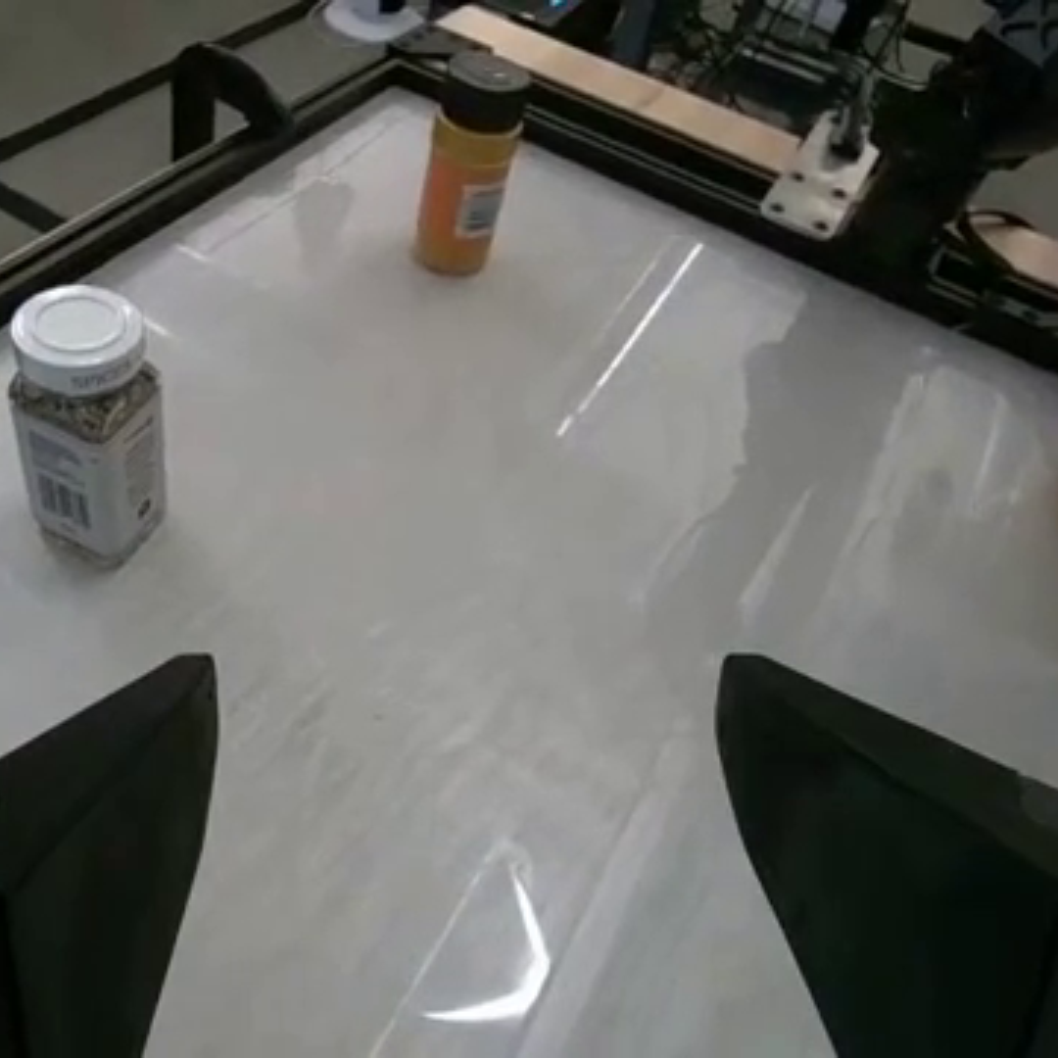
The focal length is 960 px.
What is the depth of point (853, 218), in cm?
60.9
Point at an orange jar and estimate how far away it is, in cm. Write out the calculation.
Position in the image: (486, 83)
Opposite edges: (430, 157), (505, 170)
Span in pixels = sqrt((505 - 430)**2 + (170 - 157)**2) = 76 px
Actual span ~ 4.2 cm
Distance = focal length * actual span / span in pixels = 960 * 4.2 / 76 = 53.1 cm
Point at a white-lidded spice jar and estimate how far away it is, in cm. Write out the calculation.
Position in the image: (86, 386)
Opposite edges: (17, 429), (161, 422)
Span in pixels = sqrt((161 - 17)**2 + (429 - 422)**2) = 144 px
Actual span ~ 5.2 cm
Distance = focal length * actual span / span in pixels = 960 * 5.2 / 144 = 34.7 cm
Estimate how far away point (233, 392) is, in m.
0.47
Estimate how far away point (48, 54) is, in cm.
251.9
